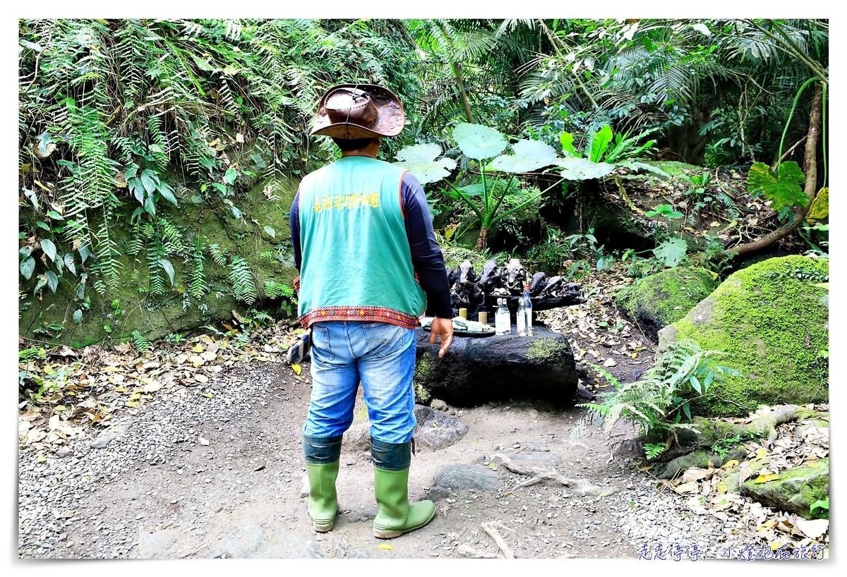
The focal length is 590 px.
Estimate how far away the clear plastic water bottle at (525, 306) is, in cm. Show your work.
Edges: (524, 283), (526, 336)
Physical size ≈ 39.0 cm
Size in pixels = √((526 - 524)² + (336 - 283)²) = 53 px
Distance from the camera = focal length · physical size / size in pixels = 590 · 39.0 / 53 = 434.2 cm
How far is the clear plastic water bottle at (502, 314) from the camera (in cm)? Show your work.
Edges: (501, 297), (503, 334)
Physical size ≈ 27.6 cm
Size in pixels = √((503 - 501)² + (334 - 297)²) = 37 px
Distance from the camera = focal length · physical size / size in pixels = 590 · 27.6 / 37 = 440.1 cm
